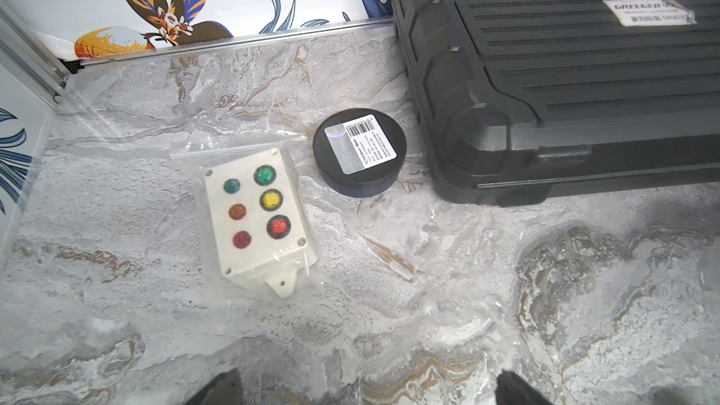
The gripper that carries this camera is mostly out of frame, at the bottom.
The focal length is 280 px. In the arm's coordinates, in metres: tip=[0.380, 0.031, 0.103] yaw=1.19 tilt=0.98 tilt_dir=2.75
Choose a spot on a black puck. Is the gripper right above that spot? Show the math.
Black puck: at (361, 152)
Spot straight below the gripper: (366, 392)
Gap right in the picture ≈ -0.004 m
Gap up in the picture ≈ 0.171 m
Picture right, in the arm's axes = (cos(yaw), sin(yaw)) = (cos(1.19), sin(1.19)) = (0.372, 0.928)
Picture up, in the arm's axes = (-sin(yaw), cos(yaw)) = (-0.928, 0.372)
Move = gap right × picture right + gap up × picture up = -0.004 × (0.372, 0.928) + 0.171 × (-0.928, 0.372) = (-0.160, 0.060) m
New position = tip + move = (0.380, 0.031) + (-0.160, 0.060) = (0.220, 0.091) m
Distance to move = √((-0.160)² + 0.060²) = 0.171 m
Lined up (within 0.02 m)? 0.171 ≥ 0.02, so no
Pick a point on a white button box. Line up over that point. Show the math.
White button box: at (253, 218)
Spot straight below the gripper: (366, 392)
Gap right in the picture ≈ -0.077 m
Gap up in the picture ≈ 0.098 m
Picture right, in the arm's axes = (cos(yaw), sin(yaw)) = (cos(1.19), sin(1.19)) = (0.372, 0.928)
Picture up, in the arm's axes = (-sin(yaw), cos(yaw)) = (-0.928, 0.372)
Move = gap right × picture right + gap up × picture up = -0.077 × (0.372, 0.928) + 0.098 × (-0.928, 0.372) = (-0.120, -0.035) m
New position = tip + move = (0.380, 0.031) + (-0.120, -0.035) = (0.260, -0.004) m
Distance to move = √((-0.120)² + (-0.035)²) = 0.125 m
Lined up before moving (within 0.02 m)? 0.125 ≥ 0.02, so no
